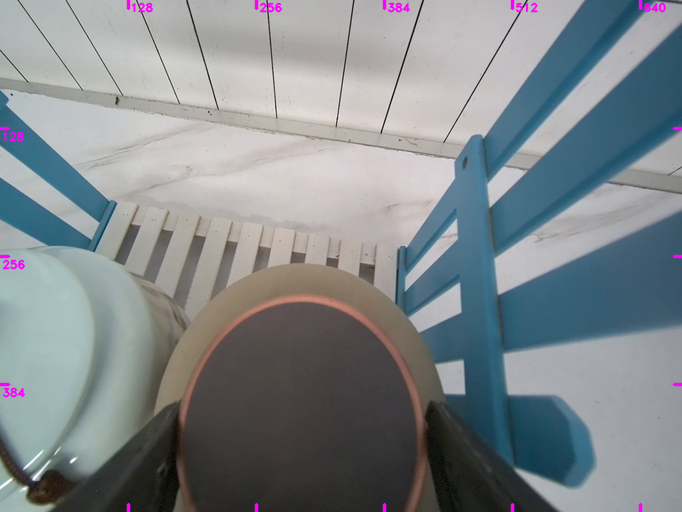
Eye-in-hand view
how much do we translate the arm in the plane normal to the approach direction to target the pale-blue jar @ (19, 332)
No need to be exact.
Left 118 mm, then up 10 mm.
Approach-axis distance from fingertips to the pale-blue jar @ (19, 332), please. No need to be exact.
About 28 mm.
